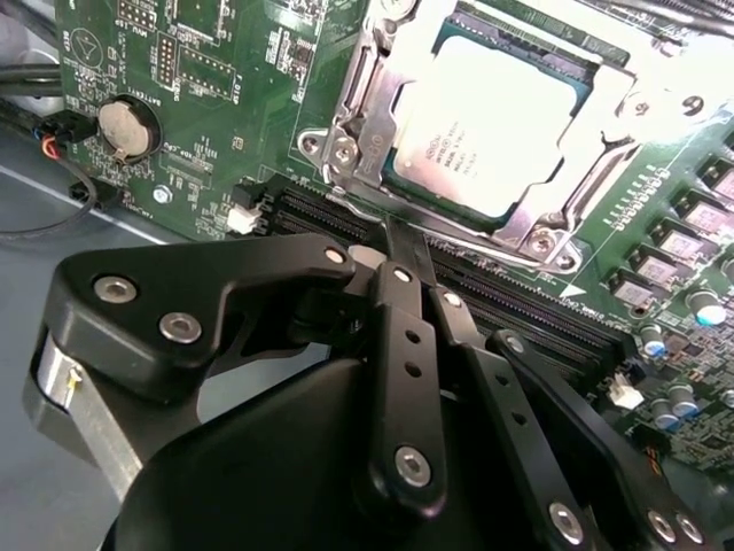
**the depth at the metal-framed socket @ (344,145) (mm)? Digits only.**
144

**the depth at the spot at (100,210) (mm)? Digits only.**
188

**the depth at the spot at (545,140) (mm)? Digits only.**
127

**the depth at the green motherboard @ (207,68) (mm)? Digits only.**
149

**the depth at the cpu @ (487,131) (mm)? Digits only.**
129

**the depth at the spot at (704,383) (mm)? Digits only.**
167

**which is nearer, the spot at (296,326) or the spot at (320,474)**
spot at (320,474)

